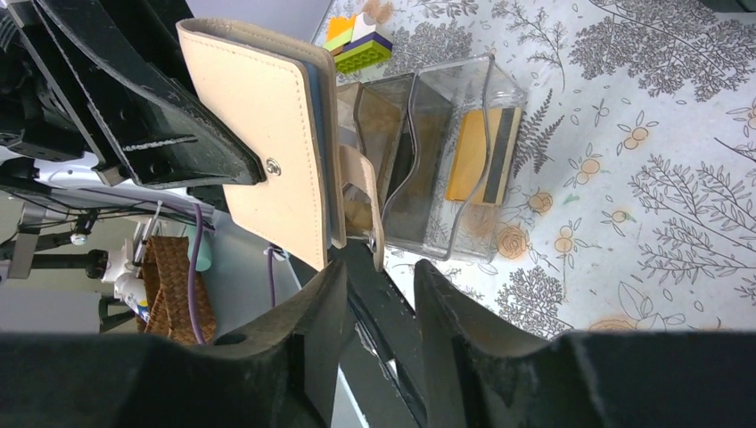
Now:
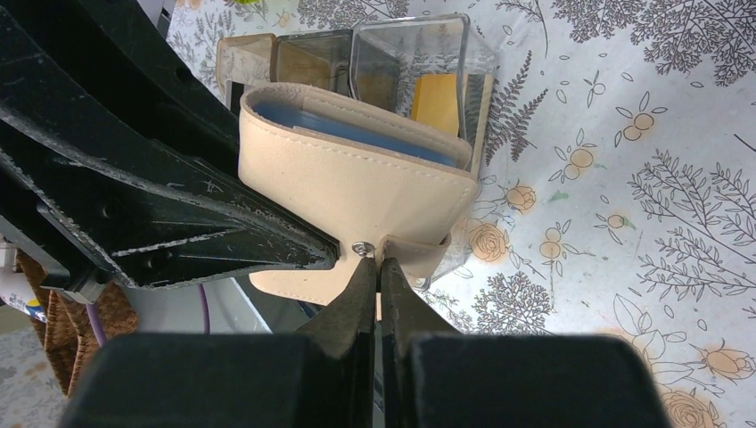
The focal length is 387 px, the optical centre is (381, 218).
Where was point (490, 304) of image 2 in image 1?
[511, 297]
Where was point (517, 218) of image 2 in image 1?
[537, 219]
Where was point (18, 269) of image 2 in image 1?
[139, 275]
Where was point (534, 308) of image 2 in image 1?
[548, 298]
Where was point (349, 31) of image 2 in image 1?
[412, 74]
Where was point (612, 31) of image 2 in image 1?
[614, 69]
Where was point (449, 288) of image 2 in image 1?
[477, 285]
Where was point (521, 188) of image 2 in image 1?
[541, 194]
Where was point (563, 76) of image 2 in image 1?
[576, 104]
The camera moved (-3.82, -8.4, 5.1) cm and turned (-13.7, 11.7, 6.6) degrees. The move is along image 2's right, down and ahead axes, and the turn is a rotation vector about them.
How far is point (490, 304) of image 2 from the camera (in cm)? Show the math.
In image 1: (511, 297)
Lens distortion: small
Without the rotation = (511, 297) rotated by (13.7, -11.7, -6.6) degrees = (429, 192)
Parallax in y = 192 - 304 = -112 px
Pixels from centre = 192 - 218 = -26 px
Depth = (focal length * move down - pixels from centre * move ahead) / parallax = (387 * (-8.4) - (-26) * 5.1) / (-112) = (-3250.8 - (-132.6)) / (-112) = -3118.2 / (-112) = 27.8 cm
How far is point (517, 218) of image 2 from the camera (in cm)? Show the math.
In image 1: (537, 219)
Lens distortion: small
Without the rotation = (537, 219) rotated by (13.7, -11.7, -6.6) degrees = (448, 114)
Parallax in y = 114 - 218 = -104 px
Pixels from centre = 114 - 218 = -104 px
Depth = (focal length * move down - pixels from centre * move ahead) / parallax = (387 * (-8.4) - (-104) * 5.1) / (-104) = (-3250.8 - (-530.4)) / (-104) = -2720.4 / (-104) = 26.2 cm
